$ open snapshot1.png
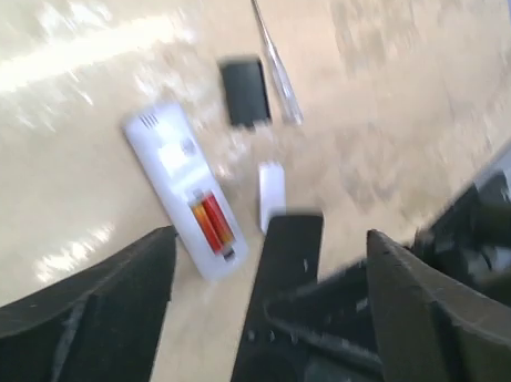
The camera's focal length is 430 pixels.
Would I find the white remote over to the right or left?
left
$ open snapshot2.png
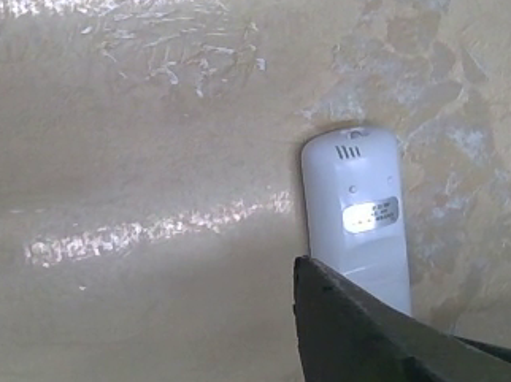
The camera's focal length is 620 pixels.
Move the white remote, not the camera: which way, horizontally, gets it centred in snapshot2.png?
left
